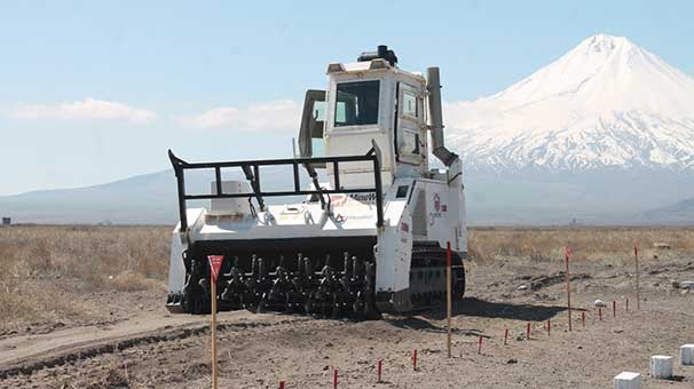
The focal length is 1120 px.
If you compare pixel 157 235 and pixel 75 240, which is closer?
pixel 75 240

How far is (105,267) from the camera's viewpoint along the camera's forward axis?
31.2 metres

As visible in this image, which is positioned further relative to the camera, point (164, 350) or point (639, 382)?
point (164, 350)

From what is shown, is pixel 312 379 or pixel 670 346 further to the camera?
pixel 670 346

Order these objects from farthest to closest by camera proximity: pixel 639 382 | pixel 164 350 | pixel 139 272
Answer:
pixel 139 272 → pixel 164 350 → pixel 639 382

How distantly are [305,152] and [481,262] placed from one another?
18.6 meters

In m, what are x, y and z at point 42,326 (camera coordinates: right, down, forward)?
(-4.83, 2.10, 17.83)

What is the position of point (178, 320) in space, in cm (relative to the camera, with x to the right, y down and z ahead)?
(-274, 205, 1816)

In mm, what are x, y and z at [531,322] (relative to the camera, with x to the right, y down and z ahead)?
(3170, 2189, 19219)

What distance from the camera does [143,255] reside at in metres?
35.7

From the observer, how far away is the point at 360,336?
635 inches

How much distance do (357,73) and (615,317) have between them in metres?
6.27

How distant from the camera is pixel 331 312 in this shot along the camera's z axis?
17.8 m

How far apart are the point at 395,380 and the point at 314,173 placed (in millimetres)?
6238

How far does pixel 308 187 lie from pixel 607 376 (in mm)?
8762

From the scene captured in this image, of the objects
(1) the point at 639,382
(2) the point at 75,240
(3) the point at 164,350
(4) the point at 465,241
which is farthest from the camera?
(2) the point at 75,240

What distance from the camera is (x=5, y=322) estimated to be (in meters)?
18.3

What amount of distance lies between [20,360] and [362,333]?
4969 millimetres

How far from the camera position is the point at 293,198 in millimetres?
20844

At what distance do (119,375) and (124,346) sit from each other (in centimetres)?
228

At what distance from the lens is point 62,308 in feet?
66.9

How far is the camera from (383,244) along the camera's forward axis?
1716 cm

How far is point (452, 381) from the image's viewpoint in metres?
12.7
